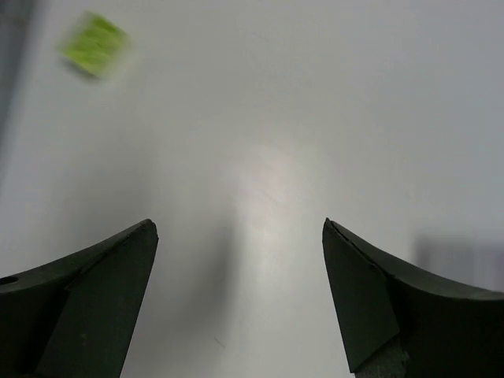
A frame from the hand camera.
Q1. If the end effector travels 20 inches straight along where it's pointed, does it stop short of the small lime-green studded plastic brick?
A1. No

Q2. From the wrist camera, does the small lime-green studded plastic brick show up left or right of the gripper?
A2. Left

